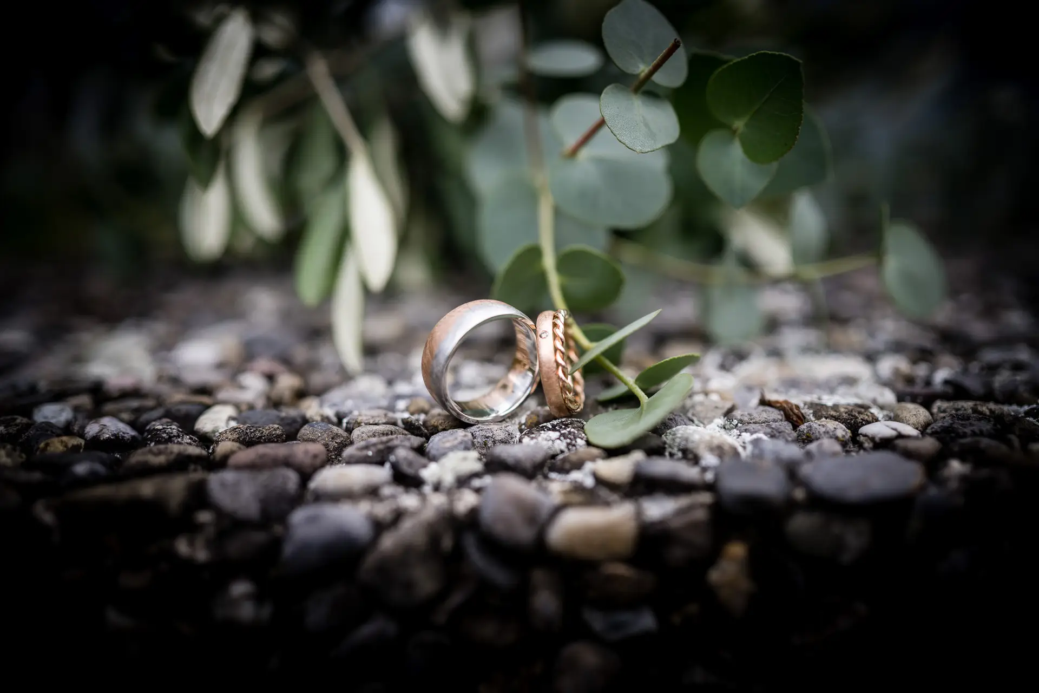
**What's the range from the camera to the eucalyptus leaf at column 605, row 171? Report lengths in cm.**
14.6

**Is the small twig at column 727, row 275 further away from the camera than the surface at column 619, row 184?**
yes

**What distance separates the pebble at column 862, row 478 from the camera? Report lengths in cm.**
10.8

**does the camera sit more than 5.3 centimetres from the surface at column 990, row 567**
yes

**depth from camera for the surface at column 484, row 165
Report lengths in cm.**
17.2

